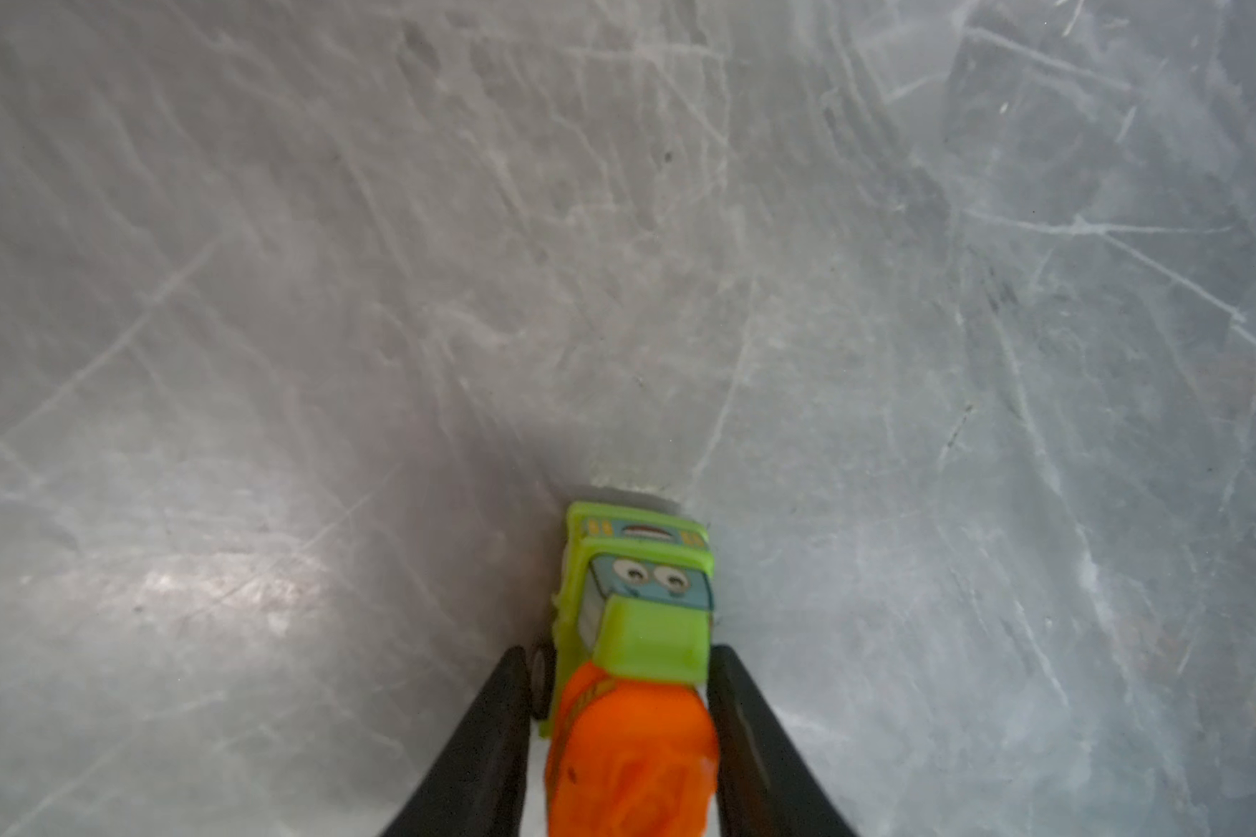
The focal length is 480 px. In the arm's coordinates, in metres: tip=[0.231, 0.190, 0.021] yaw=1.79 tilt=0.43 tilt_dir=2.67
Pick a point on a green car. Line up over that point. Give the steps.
Green car: pixel (644, 576)
Going straight down, the gripper lands at: (612, 670)
Error right in the picture ~ 0.003 m
Error up in the picture ~ 0.023 m
Picture right, in the arm's axes = (cos(yaw), sin(yaw)) = (cos(1.79), sin(1.79)) = (-0.217, 0.976)
Picture up, in the arm's axes = (-sin(yaw), cos(yaw)) = (-0.976, -0.217)
Move = error right * picture right + error up * picture up = 0.003 * (-0.217, 0.976) + 0.023 * (-0.976, -0.217) = (-0.023, -0.002) m
New position = tip + move = (0.231, 0.190) + (-0.023, -0.002) = (0.208, 0.188) m
Length of the move = sqrt((-0.023)**2 + (-0.002)**2) = 0.023 m
Lined up before moving (within 0.02 m)? 0.023 >= 0.02, so no
